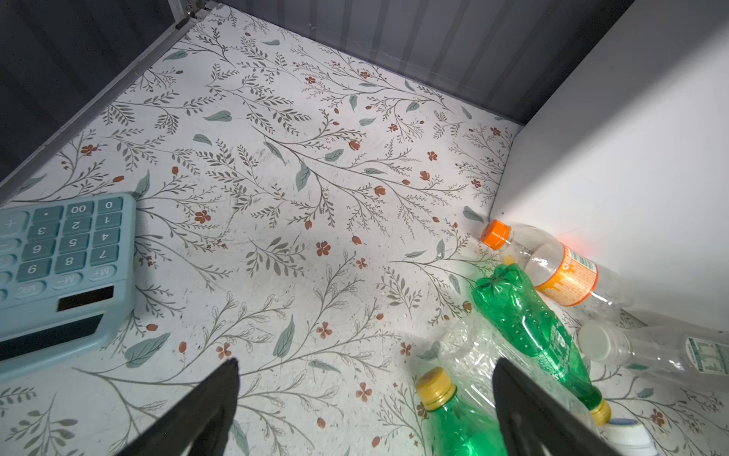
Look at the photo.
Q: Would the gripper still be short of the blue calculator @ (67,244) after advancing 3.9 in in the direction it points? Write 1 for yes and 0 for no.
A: 1
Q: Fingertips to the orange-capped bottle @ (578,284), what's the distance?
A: The gap between the jaw tips and the orange-capped bottle @ (578,284) is about 11.2 in.
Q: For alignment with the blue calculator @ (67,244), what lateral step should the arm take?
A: With respect to the gripper tips, the lateral displacement of the blue calculator @ (67,244) is 9.6 in left.
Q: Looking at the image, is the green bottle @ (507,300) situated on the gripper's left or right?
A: In the photo, the green bottle @ (507,300) is found to the right of the gripper.
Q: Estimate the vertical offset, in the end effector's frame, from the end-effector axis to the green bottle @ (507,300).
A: In the gripper's own frame, the vertical correction needed to align with the green bottle @ (507,300) is 3.4 in down.
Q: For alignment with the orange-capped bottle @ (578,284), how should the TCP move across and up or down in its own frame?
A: To center the orange-capped bottle @ (578,284) on the tool axis, the gripper moves 8.9 in right and 3.2 in down.
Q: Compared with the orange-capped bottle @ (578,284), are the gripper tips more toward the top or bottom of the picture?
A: The gripper tips are nearer the bottom of the picture than the orange-capped bottle @ (578,284).
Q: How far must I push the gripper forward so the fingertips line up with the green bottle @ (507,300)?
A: Ignoring sideways offset, the green bottle @ (507,300) is ahead of the fingertips along the tool axis by 5.3 in.
